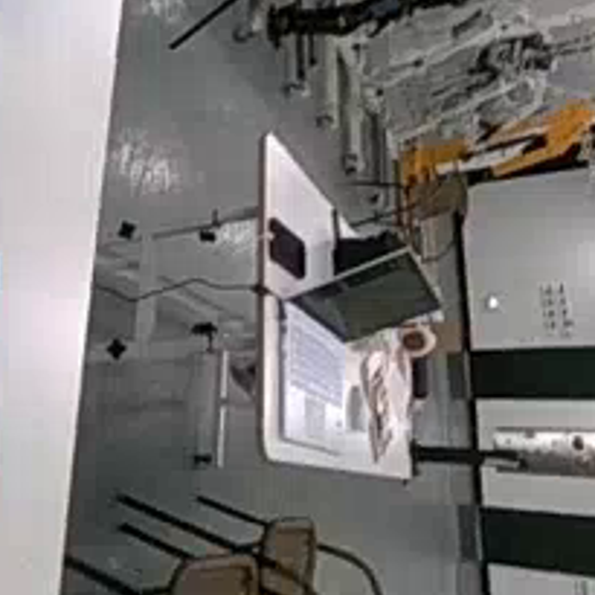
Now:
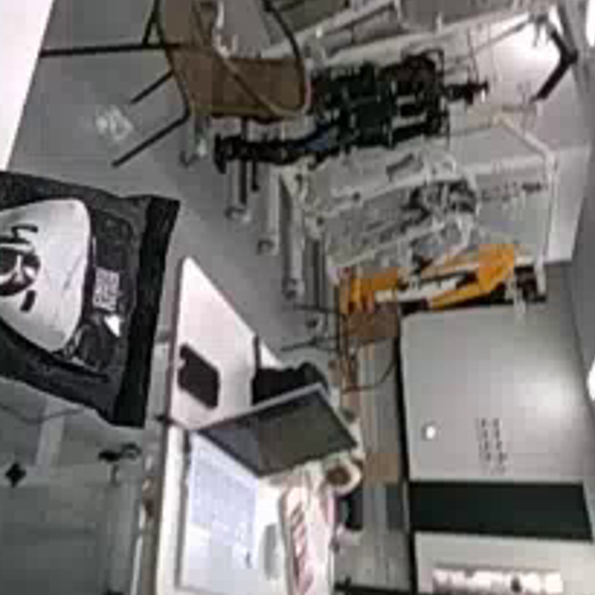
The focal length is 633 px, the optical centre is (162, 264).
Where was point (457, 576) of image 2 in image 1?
[517, 437]
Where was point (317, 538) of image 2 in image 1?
[396, 399]
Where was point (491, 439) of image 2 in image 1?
[557, 307]
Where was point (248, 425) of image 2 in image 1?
[336, 292]
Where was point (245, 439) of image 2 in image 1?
[330, 307]
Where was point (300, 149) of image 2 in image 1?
[360, 15]
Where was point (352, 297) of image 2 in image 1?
[412, 170]
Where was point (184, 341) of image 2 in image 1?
[272, 214]
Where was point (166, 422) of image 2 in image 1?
[262, 291]
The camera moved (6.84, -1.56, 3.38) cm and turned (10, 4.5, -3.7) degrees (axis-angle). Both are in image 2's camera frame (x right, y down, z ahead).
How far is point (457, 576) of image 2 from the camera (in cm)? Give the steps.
Same point in image 1: (517, 437)
Lens distortion: small
With the camera's turn undone = (517, 437) rotated by (-10, -4.5, 3.7) degrees = (460, 575)
Shift in x = 460 - 457 = 3 px, too small to triangulate
Estimated depth ≈ 693.8 cm
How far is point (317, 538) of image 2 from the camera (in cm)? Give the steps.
Same point in image 1: (396, 399)
Lens distortion: small
With the camera's turn undone = (396, 399) rotated by (-10, -4.5, 3.7) degrees = (339, 529)
Shift in x = 339 - 317 = 22 px
Pixels from centre = 339 - 162 = 177 px
Depth = (focal length · move right - pixels from centre · move ahead) / shift = (633 · 6.84 - 177 · 3.38) / 22 = (4329.72 - 598.26) / 22 = 3731.46 / 22 = 169.6 cm
